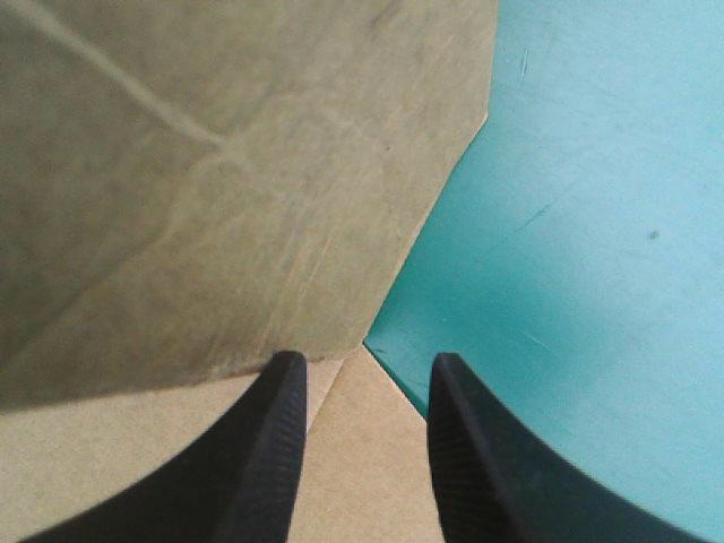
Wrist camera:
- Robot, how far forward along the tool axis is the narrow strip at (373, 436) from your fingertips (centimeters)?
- 7.7 cm
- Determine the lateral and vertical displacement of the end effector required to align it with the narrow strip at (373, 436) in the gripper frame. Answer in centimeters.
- Right: 0.4 cm, then down: 7.6 cm
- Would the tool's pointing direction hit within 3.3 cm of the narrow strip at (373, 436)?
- Nope
